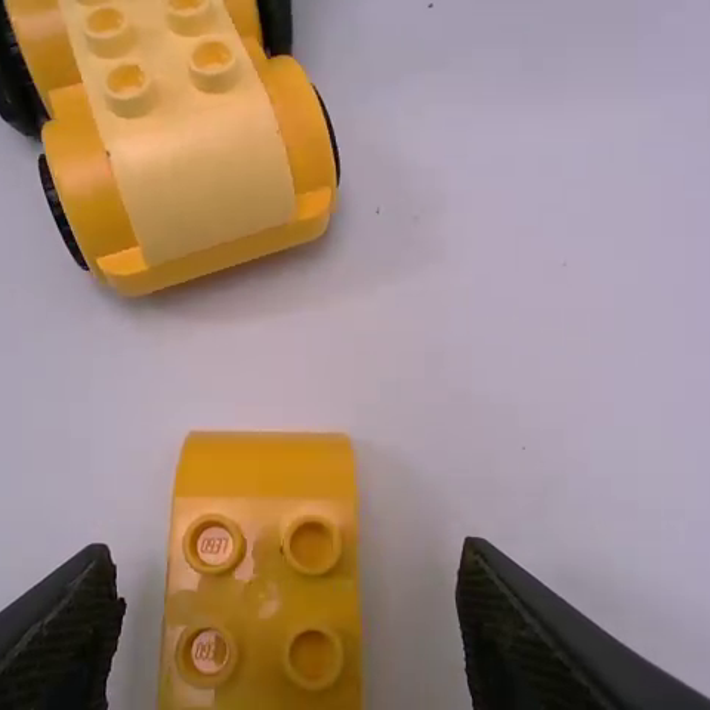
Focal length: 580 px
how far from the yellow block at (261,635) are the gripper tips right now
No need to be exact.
1 centimetre
